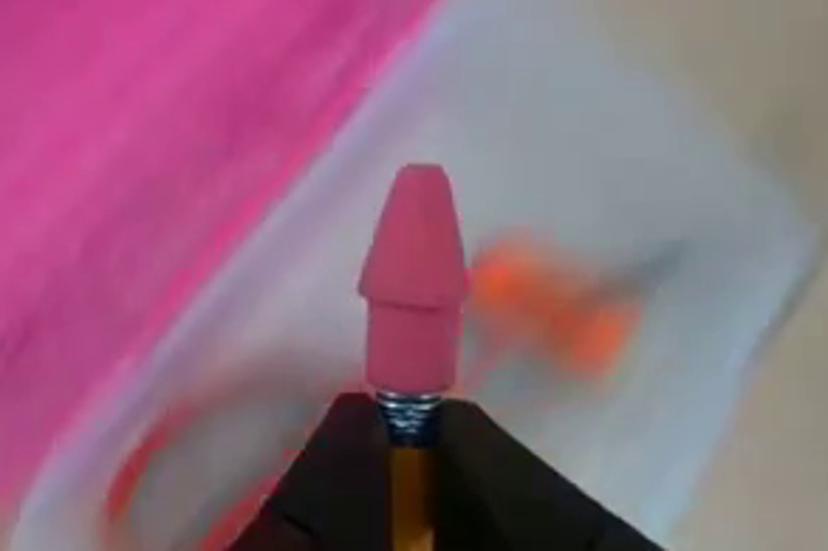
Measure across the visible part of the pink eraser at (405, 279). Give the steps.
Real size ≈ 1.2 cm
Edges: (360, 279), (467, 279)
Size in the image = 467 - 360 = 107 px
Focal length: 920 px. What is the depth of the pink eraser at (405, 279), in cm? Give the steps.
Distance = focal length * real size / size in the image = 920 * 1.2 / 107 = 10.3 cm
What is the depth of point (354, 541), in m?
0.07
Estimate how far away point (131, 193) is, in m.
0.28
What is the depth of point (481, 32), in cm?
32.3
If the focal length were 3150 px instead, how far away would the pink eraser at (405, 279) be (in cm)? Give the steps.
Distance = focal length * real size / size in the image = 3150 * 1.2 / 107 = 35.3 cm
